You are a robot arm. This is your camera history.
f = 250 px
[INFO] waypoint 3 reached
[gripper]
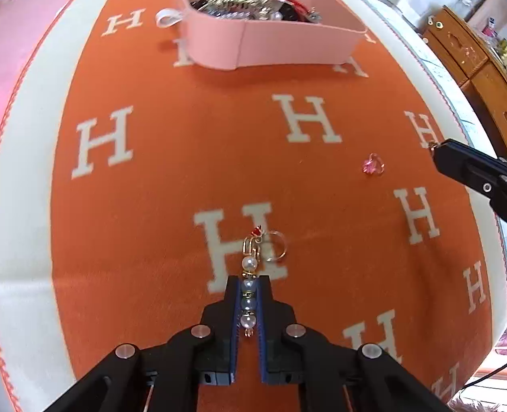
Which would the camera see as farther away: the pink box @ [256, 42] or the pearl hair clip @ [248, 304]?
the pink box
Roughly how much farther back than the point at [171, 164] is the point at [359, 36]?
3.4 centimeters
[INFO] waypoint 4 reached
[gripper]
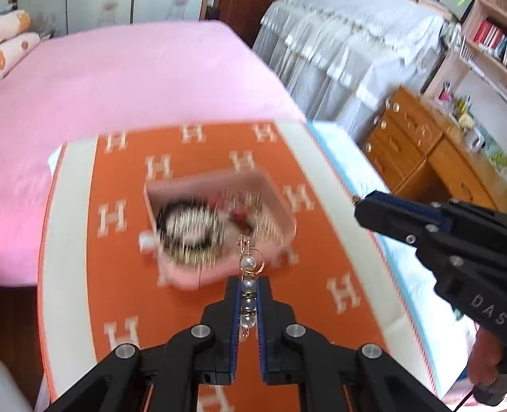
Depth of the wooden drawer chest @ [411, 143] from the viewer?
98.0 centimeters
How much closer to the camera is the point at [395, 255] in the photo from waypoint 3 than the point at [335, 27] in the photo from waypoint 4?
105.7 centimeters
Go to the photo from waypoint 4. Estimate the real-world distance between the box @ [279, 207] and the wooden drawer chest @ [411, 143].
100.2 centimeters
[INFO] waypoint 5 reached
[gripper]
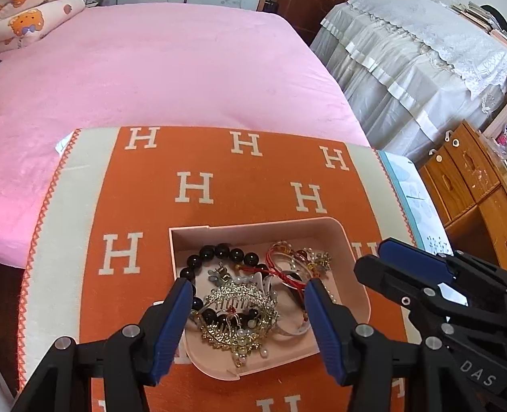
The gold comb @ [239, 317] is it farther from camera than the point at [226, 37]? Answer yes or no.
no
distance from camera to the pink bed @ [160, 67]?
67.1 centimeters
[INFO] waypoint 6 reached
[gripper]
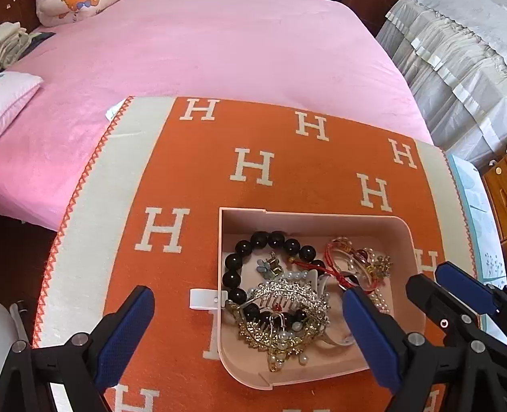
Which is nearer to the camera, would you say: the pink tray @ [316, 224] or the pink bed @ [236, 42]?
the pink tray
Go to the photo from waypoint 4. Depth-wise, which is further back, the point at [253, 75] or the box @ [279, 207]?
the point at [253, 75]
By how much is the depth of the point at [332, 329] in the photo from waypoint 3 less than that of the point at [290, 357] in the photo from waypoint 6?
4.6 centimeters
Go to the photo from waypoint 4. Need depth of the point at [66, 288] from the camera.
23.8 centimeters
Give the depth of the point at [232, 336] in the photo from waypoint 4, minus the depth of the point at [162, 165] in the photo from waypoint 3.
-6.6 centimeters
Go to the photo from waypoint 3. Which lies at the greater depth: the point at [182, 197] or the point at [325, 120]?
the point at [325, 120]
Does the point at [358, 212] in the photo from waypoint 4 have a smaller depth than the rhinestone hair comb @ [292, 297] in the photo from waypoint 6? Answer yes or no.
yes
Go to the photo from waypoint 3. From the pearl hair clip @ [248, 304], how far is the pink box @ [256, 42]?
18.2 centimeters
